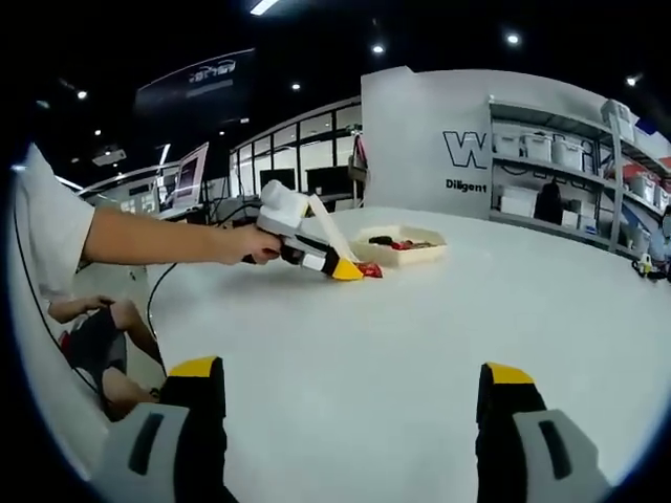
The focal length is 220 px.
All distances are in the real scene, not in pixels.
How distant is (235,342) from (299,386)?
98mm

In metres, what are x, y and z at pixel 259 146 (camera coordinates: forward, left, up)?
(4.436, 2.104, 2.818)

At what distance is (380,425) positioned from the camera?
12.4 cm

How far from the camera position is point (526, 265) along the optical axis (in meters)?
0.38

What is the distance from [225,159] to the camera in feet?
7.34

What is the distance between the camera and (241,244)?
30.2 centimetres

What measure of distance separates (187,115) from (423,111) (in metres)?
4.41

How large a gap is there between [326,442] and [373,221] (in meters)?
0.77

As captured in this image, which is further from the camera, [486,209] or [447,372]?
[486,209]

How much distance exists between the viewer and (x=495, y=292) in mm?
289

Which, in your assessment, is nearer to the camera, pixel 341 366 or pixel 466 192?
pixel 341 366

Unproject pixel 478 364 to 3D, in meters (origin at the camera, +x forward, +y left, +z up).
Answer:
(0.167, -0.124, -0.095)

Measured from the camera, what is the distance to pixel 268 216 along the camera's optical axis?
0.979 feet

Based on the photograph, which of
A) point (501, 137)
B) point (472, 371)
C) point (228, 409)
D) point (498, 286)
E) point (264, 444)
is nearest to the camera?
point (264, 444)

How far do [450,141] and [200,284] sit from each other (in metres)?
2.85

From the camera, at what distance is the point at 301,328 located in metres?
0.24

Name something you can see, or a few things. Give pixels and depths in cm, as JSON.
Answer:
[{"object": "desk", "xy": [419, 346], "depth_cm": 20.3}, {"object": "bar", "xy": [370, 270], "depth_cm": 36.3}]

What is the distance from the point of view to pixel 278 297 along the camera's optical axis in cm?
30.9
